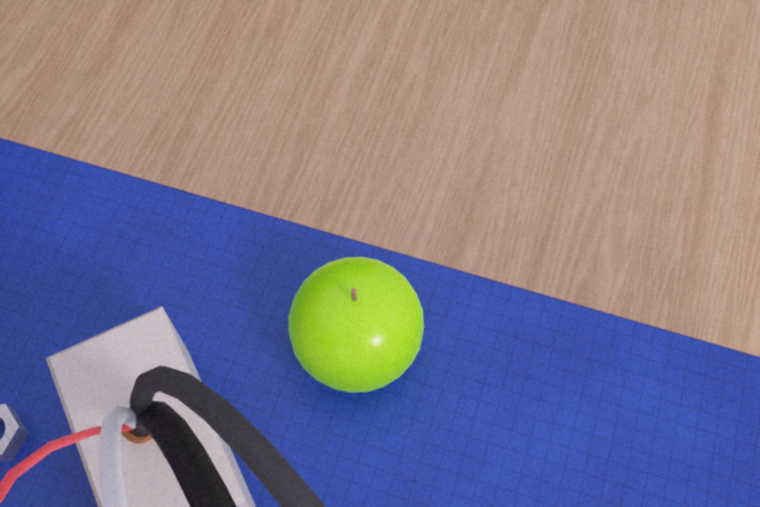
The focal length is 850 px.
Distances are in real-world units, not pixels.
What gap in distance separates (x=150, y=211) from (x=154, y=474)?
0.18 meters

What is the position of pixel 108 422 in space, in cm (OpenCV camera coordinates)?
(-9.2, 5.7, 28.7)

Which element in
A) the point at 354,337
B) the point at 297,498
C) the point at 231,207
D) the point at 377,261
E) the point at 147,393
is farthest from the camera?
the point at 231,207

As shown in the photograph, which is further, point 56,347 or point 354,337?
point 56,347

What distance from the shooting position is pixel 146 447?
0.37 meters

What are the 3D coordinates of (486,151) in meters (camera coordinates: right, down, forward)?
(0.172, -0.164, 1.374)

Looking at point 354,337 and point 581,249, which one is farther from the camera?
point 581,249

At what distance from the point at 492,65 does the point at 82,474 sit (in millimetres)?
1162

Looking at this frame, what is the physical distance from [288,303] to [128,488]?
14.3cm

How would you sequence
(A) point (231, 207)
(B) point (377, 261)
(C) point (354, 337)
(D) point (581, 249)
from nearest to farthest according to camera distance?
(C) point (354, 337) → (B) point (377, 261) → (A) point (231, 207) → (D) point (581, 249)

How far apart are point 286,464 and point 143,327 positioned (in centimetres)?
19.4

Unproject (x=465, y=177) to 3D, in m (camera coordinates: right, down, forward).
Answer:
(0.135, -0.120, 1.351)

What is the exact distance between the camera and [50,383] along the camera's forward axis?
0.45 metres

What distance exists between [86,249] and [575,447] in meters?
0.29

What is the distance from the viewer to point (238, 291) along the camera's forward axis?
475mm

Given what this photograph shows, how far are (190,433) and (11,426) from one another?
0.16 m

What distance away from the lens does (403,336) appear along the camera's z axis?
1.336ft

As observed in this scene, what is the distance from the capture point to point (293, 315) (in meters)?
0.42

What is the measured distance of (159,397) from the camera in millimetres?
379

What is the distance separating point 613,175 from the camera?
135.3cm

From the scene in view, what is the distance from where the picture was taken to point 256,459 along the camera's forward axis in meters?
0.22

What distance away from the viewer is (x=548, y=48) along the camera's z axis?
57.81 inches
